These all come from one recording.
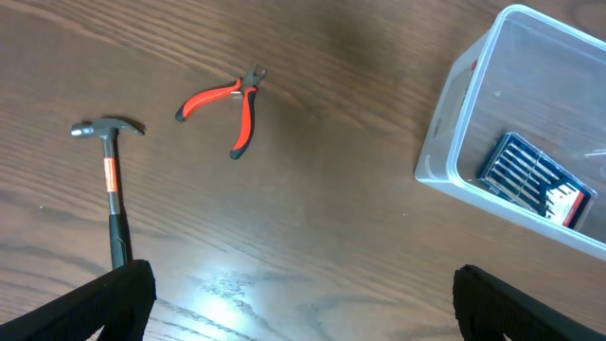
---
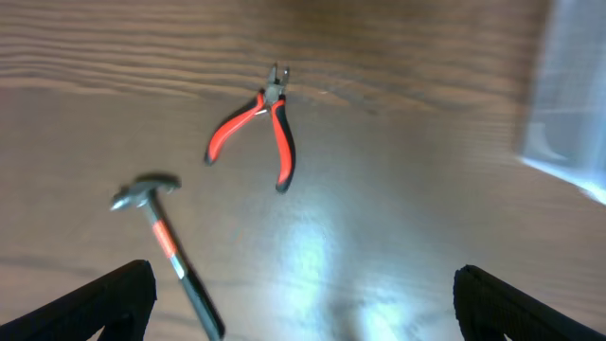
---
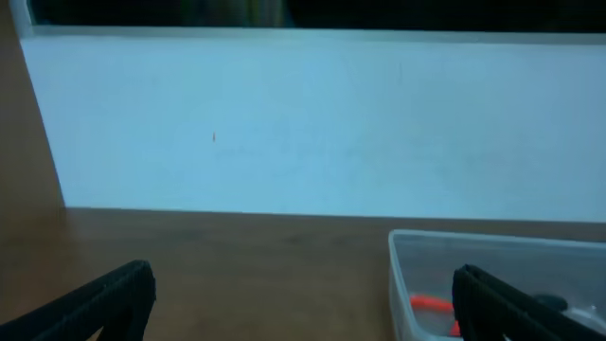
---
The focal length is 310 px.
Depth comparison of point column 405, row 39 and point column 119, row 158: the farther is point column 119, row 158.
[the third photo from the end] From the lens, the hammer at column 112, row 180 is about 322 millimeters away.
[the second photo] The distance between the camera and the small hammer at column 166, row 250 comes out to 308 millimeters.
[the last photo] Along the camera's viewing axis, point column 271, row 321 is 402 millimeters out.
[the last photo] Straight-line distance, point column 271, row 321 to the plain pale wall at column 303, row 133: 340 millimeters.
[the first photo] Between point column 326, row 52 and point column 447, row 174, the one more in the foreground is point column 447, row 174.
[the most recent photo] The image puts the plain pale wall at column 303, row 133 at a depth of 603 millimeters.
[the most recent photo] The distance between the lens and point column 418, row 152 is 606 millimeters.
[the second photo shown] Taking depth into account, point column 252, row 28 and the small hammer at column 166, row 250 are 229 millimeters apart.
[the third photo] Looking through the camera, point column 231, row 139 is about 616 millimeters away.
